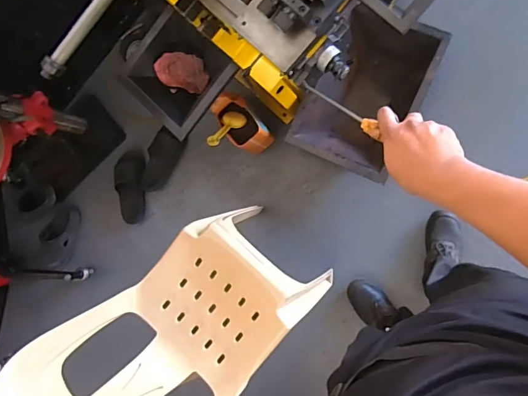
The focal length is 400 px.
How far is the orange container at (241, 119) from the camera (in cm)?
133.0
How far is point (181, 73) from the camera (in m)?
1.194
